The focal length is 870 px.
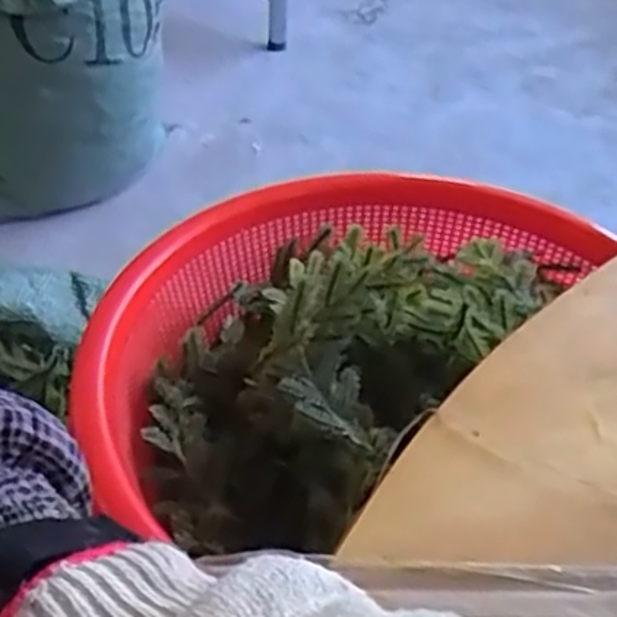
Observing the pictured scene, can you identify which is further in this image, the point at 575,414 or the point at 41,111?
the point at 41,111

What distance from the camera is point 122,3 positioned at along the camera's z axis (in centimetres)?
134.0

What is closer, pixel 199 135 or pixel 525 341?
pixel 525 341

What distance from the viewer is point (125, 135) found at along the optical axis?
1.53 metres

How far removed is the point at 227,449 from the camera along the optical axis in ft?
1.86

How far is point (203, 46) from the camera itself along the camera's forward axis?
6.659 feet

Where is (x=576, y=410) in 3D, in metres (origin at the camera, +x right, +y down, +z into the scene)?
(0.111, 0.042, 0.366)

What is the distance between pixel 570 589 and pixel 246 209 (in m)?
0.43

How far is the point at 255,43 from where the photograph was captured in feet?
6.72

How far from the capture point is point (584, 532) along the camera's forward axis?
321 millimetres

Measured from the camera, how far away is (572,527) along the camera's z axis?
32.3 cm

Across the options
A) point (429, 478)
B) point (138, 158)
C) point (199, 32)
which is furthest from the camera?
point (199, 32)

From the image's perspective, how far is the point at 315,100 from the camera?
6.534 feet

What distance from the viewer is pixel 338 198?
0.71 meters

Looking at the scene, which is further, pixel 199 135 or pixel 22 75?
pixel 199 135

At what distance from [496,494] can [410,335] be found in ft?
0.80

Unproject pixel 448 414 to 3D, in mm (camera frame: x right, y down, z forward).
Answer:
(57, 43, 359)

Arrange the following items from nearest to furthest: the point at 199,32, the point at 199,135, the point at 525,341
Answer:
the point at 525,341
the point at 199,135
the point at 199,32

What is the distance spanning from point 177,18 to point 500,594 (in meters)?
1.92

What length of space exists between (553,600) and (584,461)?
0.214 ft

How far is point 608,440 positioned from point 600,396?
0.02 m

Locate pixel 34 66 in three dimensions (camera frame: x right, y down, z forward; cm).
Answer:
(-43.9, -38.8, 137.6)

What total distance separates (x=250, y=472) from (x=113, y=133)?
1090mm
